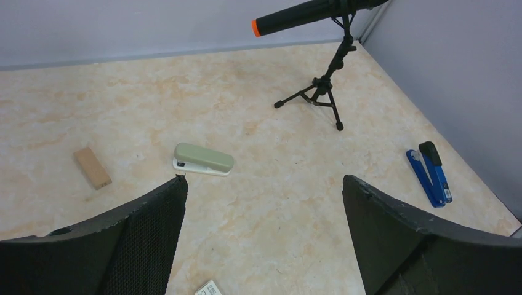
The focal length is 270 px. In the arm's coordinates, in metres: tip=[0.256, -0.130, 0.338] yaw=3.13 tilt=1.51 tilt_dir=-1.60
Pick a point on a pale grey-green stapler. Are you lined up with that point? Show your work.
Pale grey-green stapler: pixel (196, 159)
Spot straight below the gripper: (213, 282)
Offset right in the image ≈ -0.054 m
Offset up in the image ≈ 0.183 m
Image right, in the arm's axes = (cos(yaw), sin(yaw)) = (cos(3.13), sin(3.13)) = (-1.000, 0.012)
Image up, in the arm's axes = (-sin(yaw), cos(yaw)) = (-0.012, -1.000)
Move = offset right × image right + offset up × image up = -0.054 × (-1.000, 0.012) + 0.183 × (-0.012, -1.000) = (0.052, -0.184) m
Target = tip + move = (0.256, -0.130) + (0.052, -0.184) = (0.308, -0.314) m
Distance to move = √(0.052² + (-0.184)²) = 0.191 m
Lined up (within 0.02 m)? 0.191 ≥ 0.02, so no
